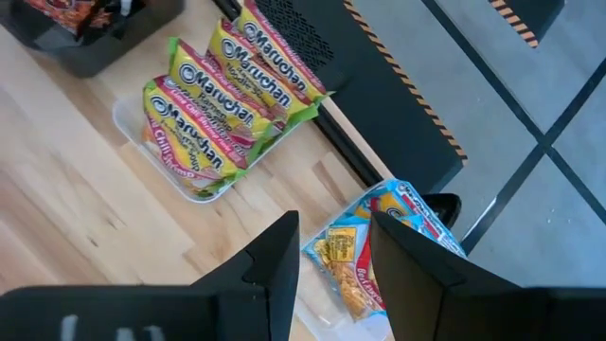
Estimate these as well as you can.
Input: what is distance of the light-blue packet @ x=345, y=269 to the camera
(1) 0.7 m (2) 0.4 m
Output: (2) 0.4 m
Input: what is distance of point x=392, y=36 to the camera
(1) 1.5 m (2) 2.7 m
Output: (1) 1.5 m
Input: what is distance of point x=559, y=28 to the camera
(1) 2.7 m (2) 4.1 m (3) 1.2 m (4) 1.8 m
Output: (4) 1.8 m
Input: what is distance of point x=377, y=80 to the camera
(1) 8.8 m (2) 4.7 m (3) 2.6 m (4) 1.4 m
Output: (4) 1.4 m
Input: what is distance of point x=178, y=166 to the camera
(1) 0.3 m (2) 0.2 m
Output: (1) 0.3 m
